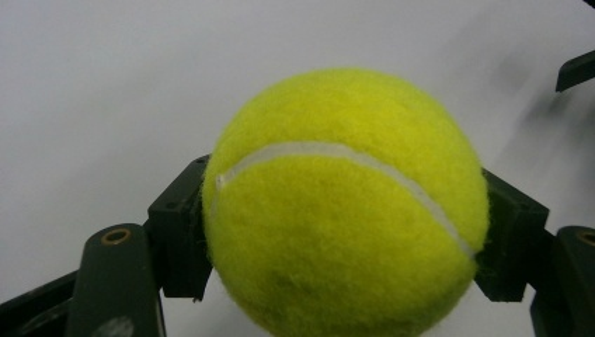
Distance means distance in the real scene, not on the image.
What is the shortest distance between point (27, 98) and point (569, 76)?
0.388 m

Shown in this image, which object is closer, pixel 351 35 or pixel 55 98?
pixel 55 98

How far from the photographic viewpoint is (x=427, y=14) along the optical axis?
0.977 feet

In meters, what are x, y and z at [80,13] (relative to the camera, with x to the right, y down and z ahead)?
(-0.160, -0.115, 0.223)

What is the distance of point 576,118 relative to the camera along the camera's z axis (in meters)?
0.282

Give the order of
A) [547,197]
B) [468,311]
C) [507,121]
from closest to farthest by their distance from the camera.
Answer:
[468,311]
[547,197]
[507,121]

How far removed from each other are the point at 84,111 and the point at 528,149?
1.119 ft

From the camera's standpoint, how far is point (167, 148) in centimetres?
19.7

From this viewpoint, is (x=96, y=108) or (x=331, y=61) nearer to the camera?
(x=96, y=108)

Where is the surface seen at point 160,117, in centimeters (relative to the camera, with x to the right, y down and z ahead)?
(-9.2, -3.5, 20.5)

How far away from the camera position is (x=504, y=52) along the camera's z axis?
29.8 cm

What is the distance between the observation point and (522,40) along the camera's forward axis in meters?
0.310

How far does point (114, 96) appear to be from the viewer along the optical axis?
0.204 m

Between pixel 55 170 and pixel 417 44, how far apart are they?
0.297 m

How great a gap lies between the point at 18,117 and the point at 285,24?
198 mm

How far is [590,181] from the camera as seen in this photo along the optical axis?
0.256m

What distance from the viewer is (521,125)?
0.267 meters
